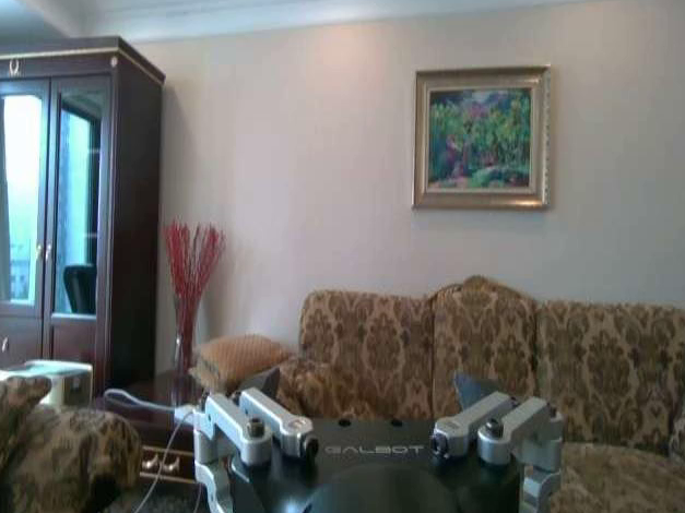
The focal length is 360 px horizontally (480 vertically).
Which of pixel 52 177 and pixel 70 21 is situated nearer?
pixel 52 177

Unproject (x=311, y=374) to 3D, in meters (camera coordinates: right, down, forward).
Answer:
(-0.135, 0.397, 1.580)

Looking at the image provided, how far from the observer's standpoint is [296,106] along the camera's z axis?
2.372 meters

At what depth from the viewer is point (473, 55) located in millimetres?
2187

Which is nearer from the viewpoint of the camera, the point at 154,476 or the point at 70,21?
the point at 154,476

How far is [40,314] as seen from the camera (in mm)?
2168

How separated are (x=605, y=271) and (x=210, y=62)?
8.881 ft

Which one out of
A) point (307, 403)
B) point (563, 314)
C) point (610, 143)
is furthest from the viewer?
point (610, 143)

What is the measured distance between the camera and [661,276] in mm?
1944

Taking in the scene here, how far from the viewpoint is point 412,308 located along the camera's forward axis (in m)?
1.922

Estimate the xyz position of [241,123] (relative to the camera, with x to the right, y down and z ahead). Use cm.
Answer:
(-68.7, -68.2, 243.9)

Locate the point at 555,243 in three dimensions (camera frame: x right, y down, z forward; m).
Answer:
(1.249, -0.055, 2.058)

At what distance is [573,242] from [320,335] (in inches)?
59.56

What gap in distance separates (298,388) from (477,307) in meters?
1.000

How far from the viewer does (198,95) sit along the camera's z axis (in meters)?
2.506

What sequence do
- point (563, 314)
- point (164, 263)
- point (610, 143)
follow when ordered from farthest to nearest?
point (164, 263)
point (610, 143)
point (563, 314)

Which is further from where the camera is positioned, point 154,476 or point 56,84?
point 56,84

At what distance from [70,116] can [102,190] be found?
1.494ft

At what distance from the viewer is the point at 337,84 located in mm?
2327

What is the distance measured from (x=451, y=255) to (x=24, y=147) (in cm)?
278.0

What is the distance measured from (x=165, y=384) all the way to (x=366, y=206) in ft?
4.747

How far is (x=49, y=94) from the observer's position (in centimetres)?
221.0

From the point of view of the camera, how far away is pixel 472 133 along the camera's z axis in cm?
216.1
